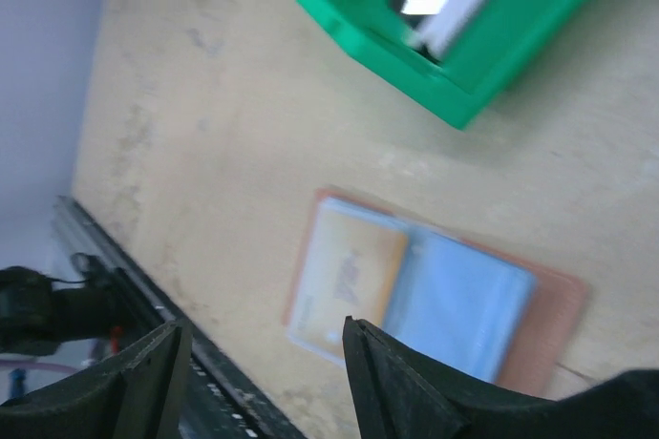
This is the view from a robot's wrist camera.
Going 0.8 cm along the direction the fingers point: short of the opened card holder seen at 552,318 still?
Yes
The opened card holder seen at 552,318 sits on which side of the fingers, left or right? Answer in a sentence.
The side of the gripper that the opened card holder seen at 552,318 is on is the right.
